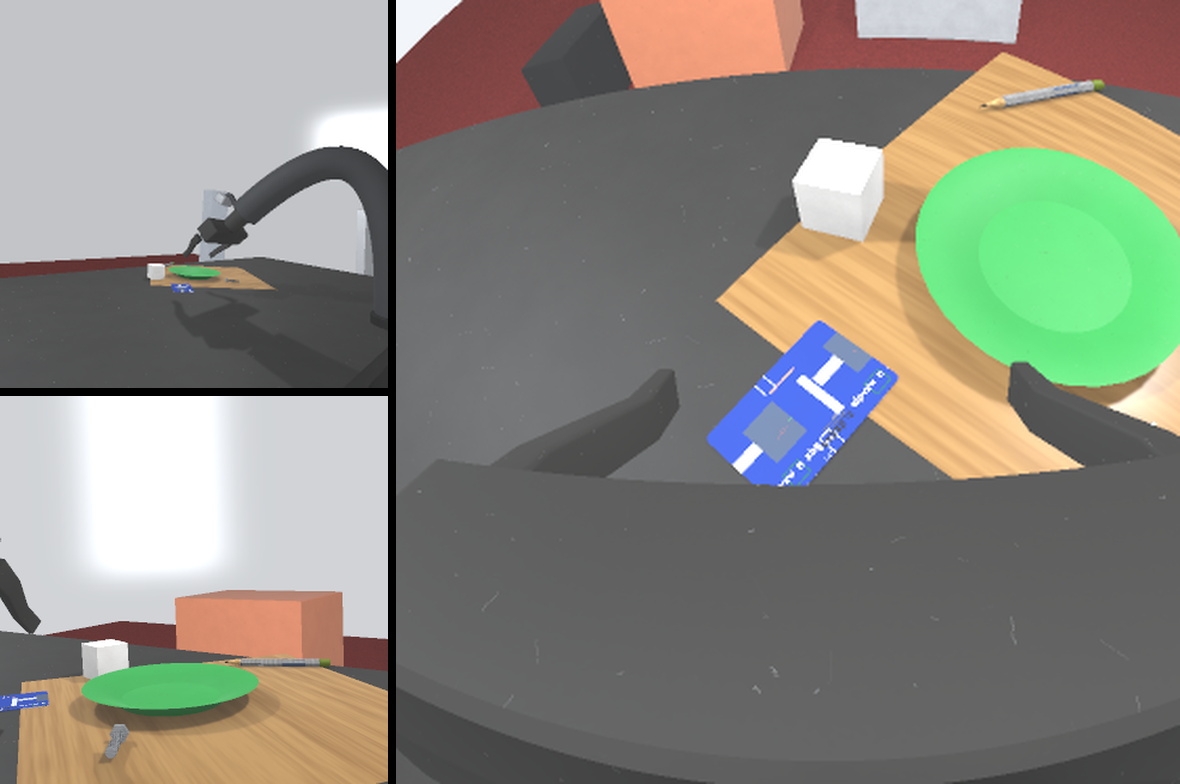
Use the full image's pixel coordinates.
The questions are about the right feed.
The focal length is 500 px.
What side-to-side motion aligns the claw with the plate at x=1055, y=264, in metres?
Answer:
Right 0.122 metres
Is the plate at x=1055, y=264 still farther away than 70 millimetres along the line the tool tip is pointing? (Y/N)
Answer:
Y
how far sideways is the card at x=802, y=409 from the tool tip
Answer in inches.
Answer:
Left 0.8 inches
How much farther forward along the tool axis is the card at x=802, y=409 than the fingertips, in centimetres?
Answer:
7.8 centimetres
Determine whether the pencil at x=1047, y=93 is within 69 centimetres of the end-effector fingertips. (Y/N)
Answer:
Y
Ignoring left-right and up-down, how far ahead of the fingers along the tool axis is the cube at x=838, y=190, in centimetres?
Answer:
12.9 centimetres
